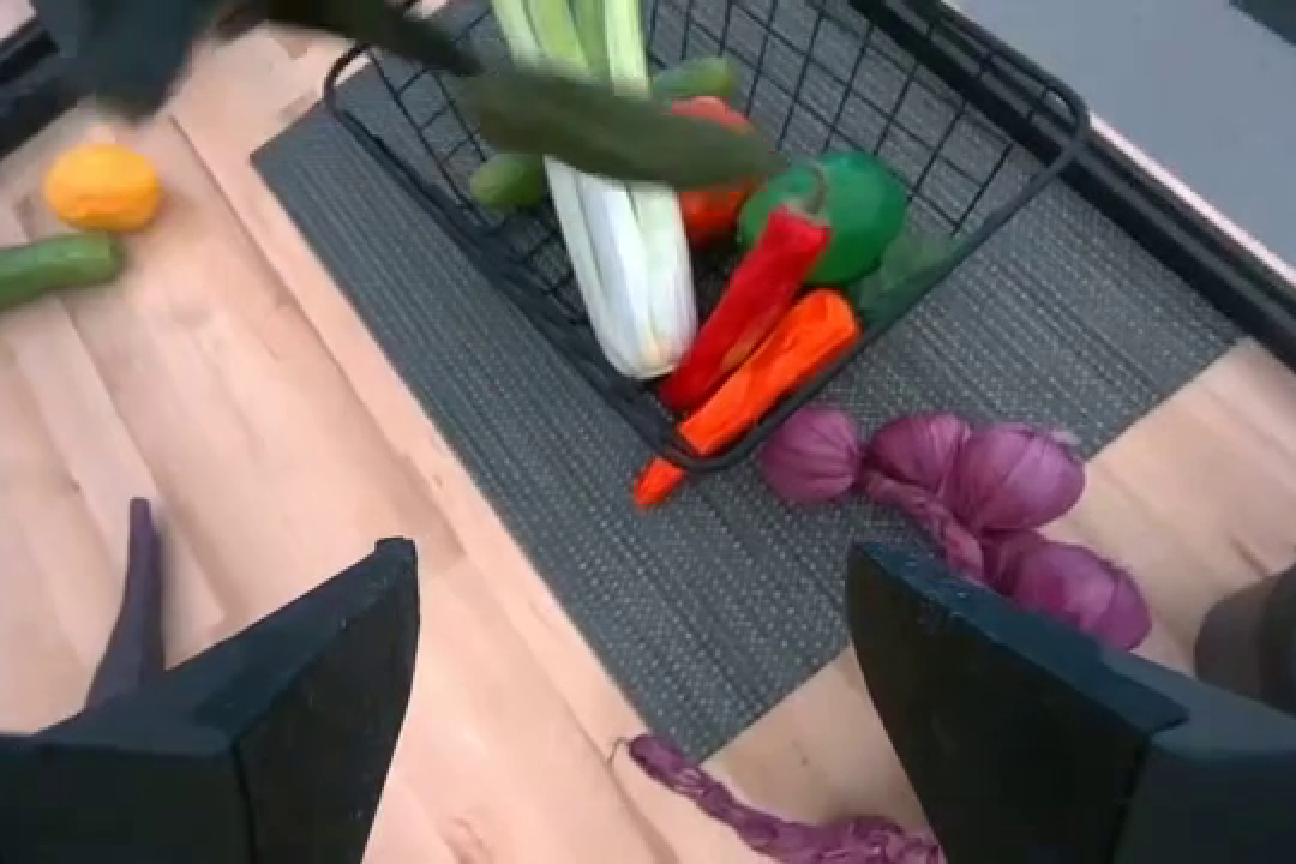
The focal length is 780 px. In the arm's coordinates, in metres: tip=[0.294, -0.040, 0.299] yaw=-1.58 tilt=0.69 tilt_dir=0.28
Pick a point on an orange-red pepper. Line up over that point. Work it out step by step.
Orange-red pepper: pixel (812, 337)
Spot straight below the gripper: (726, 646)
Gap right in the picture ≈ 0.053 m
Gap up in the picture ≈ 0.149 m
Picture right, in the arm's axes = (cos(yaw), sin(yaw)) = (cos(-1.58), sin(-1.58)) = (-0.009, -1.000)
Picture up, in the arm's axes = (-sin(yaw), cos(yaw)) = (1.000, -0.009)
Move = gap right × picture right + gap up × picture up = 0.053 × (-0.009, -1.000) + 0.149 × (1.000, -0.009) = (0.149, -0.054) m
Goal = tip + move = (0.294, -0.040) + (0.149, -0.054) = (0.443, -0.094) m
Distance to move = √(0.149² + (-0.054)²) = 0.158 m
Already lined up (within 0.02 m)? 0.158 ≥ 0.02, so no
